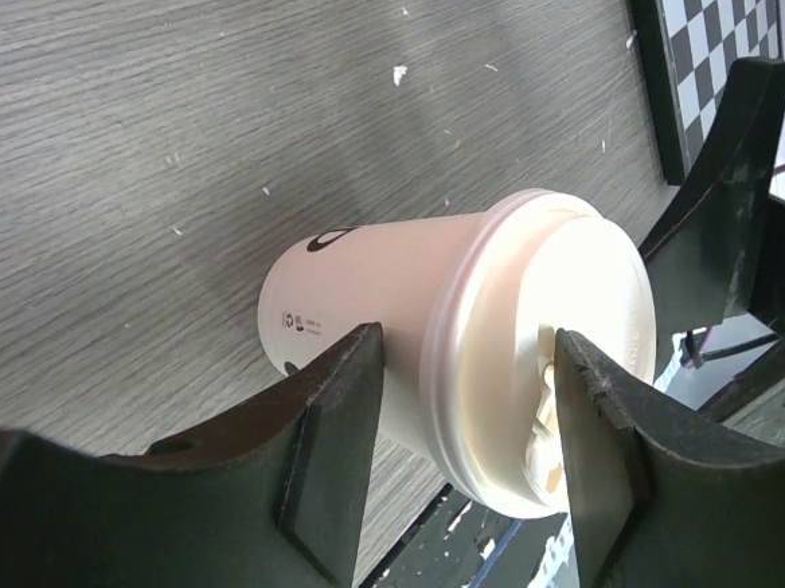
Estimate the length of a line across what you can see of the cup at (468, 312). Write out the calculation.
Real size ≈ 8.0 cm
Opposite edges: (388, 435), (548, 192)
Apparent size = sqrt((548 - 388)^2 + (435 - 192)^2) = 291 px
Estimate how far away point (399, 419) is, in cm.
15.3
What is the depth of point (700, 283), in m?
0.219
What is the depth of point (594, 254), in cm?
15.8
